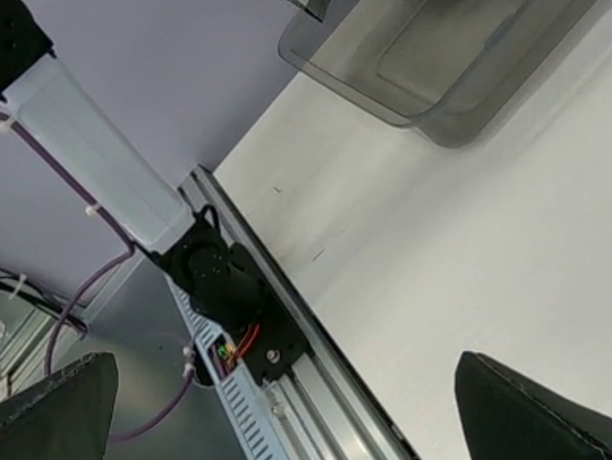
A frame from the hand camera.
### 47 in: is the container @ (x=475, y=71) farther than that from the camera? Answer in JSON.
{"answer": false}

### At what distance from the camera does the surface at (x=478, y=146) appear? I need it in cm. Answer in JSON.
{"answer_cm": 60.0}

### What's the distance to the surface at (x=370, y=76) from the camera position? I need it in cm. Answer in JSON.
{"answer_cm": 75.8}

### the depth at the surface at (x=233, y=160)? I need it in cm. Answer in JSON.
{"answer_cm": 87.5}

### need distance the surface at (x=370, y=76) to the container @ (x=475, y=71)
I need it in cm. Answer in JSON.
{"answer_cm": 22.6}

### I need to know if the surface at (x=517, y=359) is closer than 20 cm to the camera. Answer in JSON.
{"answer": false}

